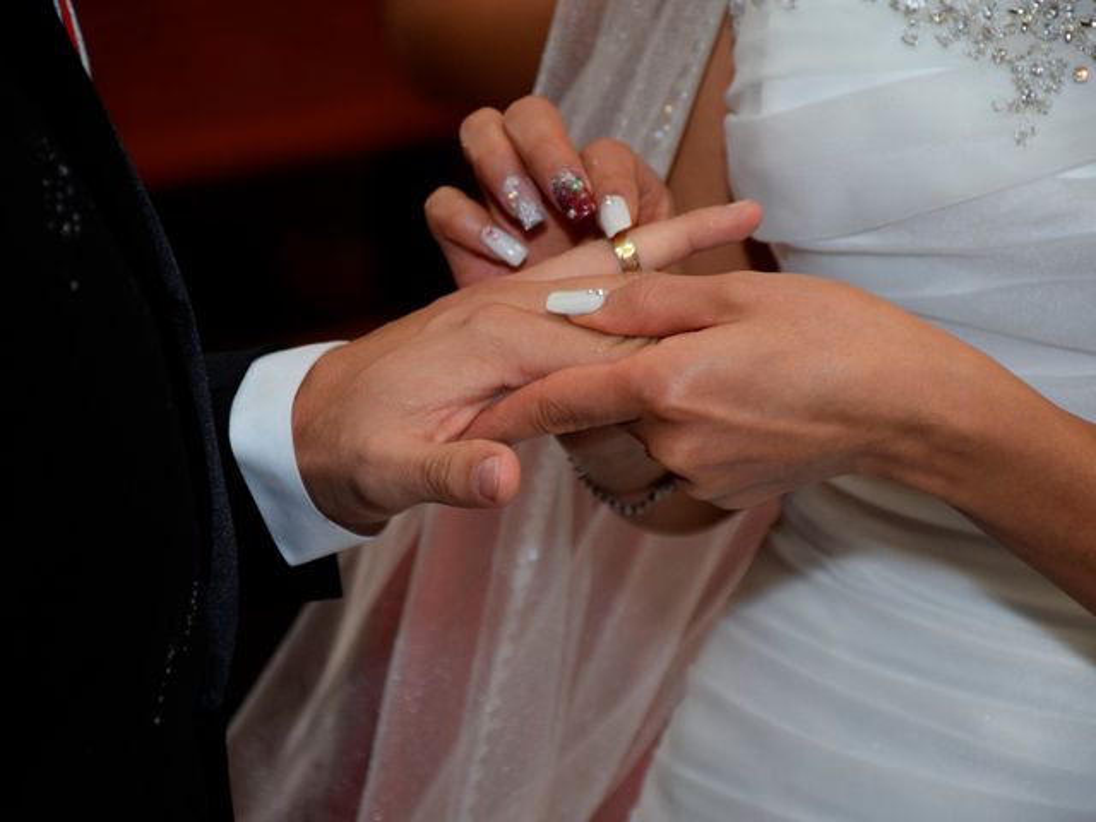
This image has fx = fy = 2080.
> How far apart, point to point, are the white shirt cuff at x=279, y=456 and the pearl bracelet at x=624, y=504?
about 15.7 cm
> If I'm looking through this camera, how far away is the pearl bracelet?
about 80.4 cm
